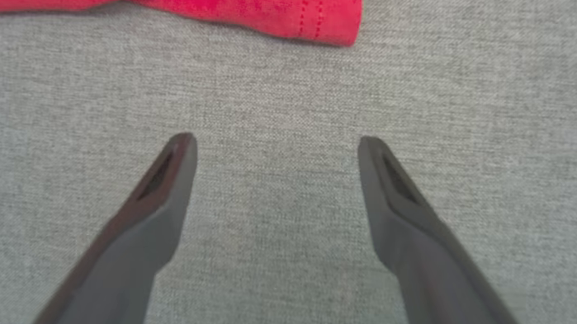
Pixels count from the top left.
Report the point-to-point distance between the surface at (293, 86) and the surface at (518, 86). Tell me briefly.

About 2.9 in, straight-line.

i need the depth for the surface at (375, 58)
Tell me briefly.

About 5.4 in from the camera.

How far would I have to move to get from the surface at (576, 11) to the surface at (102, 289) in a straight line? Tell me briefly.

Straight line: 6.3 in.

